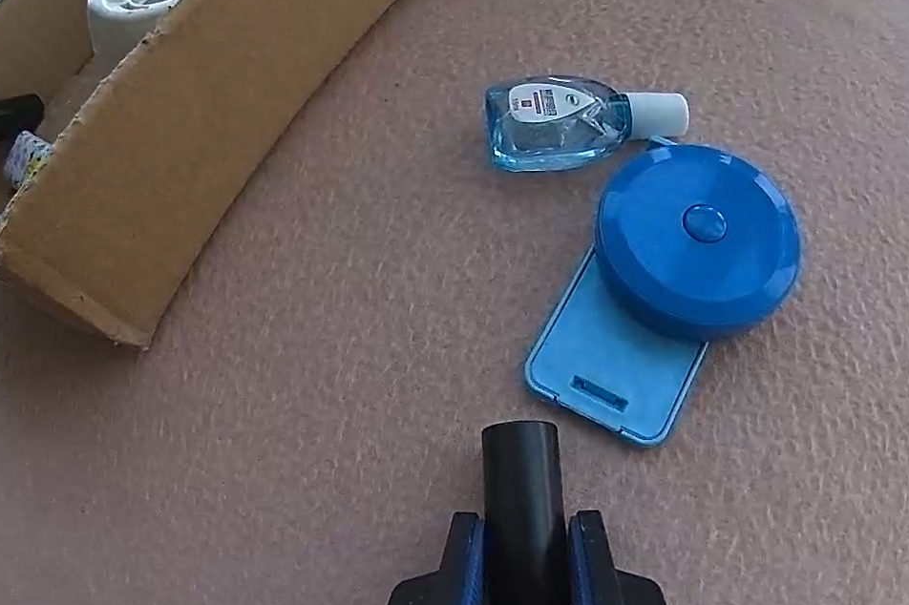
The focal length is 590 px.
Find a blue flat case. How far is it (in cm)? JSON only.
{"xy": [608, 365], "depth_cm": 13.4}
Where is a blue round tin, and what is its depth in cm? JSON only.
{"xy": [699, 239], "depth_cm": 12.6}
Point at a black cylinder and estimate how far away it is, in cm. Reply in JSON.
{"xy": [522, 527], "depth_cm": 11.4}
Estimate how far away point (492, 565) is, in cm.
11.3
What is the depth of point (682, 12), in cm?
17.4
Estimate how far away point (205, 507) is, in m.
0.13
